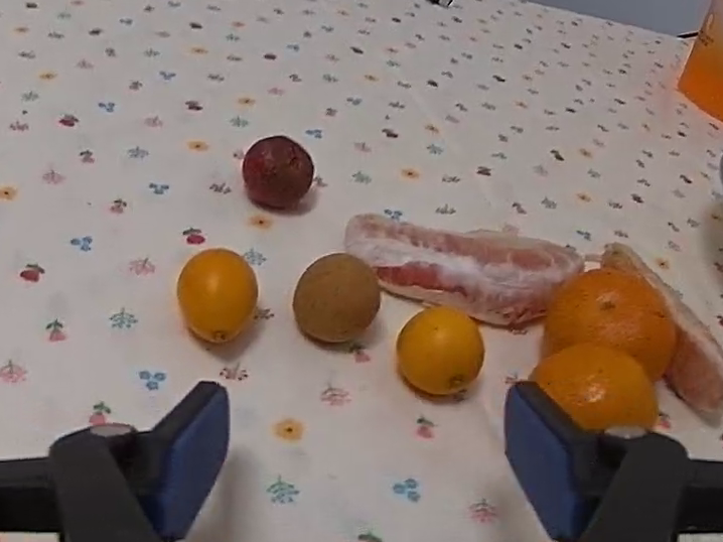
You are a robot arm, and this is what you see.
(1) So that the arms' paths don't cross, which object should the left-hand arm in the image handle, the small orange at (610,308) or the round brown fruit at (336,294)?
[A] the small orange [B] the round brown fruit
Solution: B
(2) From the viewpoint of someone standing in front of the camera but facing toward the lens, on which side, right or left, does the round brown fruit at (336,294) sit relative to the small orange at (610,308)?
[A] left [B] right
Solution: B
